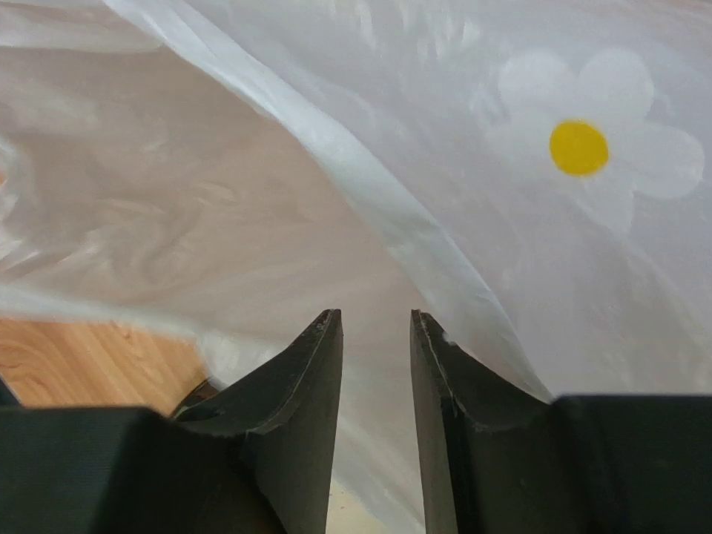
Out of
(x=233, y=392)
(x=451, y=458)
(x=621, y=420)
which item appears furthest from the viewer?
(x=233, y=392)

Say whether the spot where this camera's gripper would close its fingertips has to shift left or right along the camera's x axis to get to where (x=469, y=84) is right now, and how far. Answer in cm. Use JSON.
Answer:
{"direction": "right", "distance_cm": 6.0}

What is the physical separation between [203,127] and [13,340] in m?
0.175

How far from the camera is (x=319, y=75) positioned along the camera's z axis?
27.6cm

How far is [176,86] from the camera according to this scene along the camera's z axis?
27.5 cm

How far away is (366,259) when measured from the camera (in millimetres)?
289

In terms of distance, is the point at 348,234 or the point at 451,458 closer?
the point at 451,458

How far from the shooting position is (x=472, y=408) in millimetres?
73

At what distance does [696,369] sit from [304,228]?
27.0 cm

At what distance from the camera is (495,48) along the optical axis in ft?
0.884

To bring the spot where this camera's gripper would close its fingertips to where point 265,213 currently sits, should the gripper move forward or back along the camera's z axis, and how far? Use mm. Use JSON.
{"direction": "forward", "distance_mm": 136}

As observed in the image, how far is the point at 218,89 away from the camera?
27.6 cm

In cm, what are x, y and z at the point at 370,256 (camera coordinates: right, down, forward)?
(0.9, -0.7, 28.9)

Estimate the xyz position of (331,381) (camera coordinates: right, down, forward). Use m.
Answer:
(-0.006, 0.029, 0.123)

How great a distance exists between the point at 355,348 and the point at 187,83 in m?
0.183

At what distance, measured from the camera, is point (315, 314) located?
0.964ft

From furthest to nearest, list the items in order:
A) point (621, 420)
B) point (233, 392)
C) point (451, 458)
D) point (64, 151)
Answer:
point (64, 151) → point (233, 392) → point (451, 458) → point (621, 420)

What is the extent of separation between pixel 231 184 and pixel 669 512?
0.278 metres

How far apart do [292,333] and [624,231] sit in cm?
21.3

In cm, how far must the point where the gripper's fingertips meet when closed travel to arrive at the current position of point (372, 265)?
14.2

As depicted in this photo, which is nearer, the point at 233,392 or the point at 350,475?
the point at 233,392

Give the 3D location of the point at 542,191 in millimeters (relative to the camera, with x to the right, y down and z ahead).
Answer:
(113, -46, 284)

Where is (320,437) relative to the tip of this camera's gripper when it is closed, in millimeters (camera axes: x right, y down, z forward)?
(-13, 18, -52)

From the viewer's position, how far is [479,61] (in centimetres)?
27.2

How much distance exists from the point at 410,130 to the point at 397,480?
0.713 feet

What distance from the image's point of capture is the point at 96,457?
3.3 cm

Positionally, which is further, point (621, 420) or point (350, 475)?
point (350, 475)
